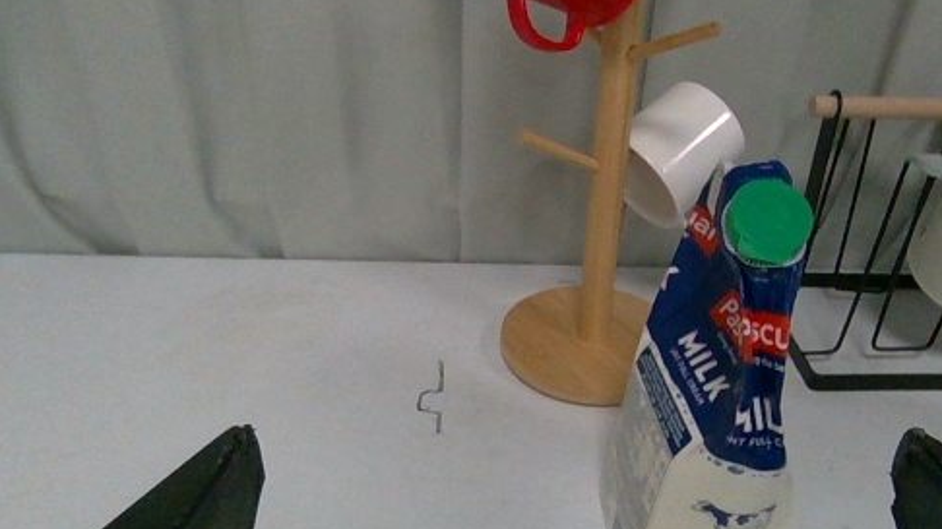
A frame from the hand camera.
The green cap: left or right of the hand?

Right

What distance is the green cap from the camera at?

28.1 centimeters

